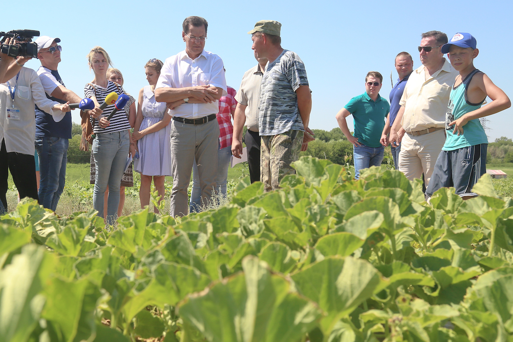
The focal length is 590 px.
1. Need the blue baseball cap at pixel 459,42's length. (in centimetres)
Estimated 25.9 centimetres.
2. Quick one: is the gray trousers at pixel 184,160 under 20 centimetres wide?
No
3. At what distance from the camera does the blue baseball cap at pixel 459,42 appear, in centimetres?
Around 418.9 centimetres.
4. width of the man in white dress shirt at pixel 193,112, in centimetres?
Looks like 52.8 centimetres.
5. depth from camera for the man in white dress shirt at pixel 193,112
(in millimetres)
I'd say 4779 millimetres.
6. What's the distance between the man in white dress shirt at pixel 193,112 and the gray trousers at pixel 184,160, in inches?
Approximately 16.3 inches.
